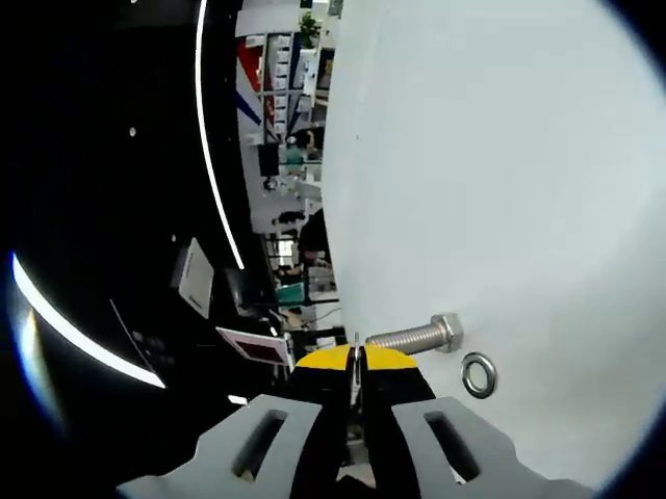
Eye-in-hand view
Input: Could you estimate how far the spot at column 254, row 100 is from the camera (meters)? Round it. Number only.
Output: 4.30
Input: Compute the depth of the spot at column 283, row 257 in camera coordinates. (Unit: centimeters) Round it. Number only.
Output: 578
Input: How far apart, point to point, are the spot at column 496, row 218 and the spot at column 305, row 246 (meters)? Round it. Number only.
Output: 2.39
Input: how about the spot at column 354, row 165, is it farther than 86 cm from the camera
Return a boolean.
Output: false
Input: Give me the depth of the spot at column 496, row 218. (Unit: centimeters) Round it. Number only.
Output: 11
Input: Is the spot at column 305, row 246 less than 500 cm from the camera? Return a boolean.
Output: true
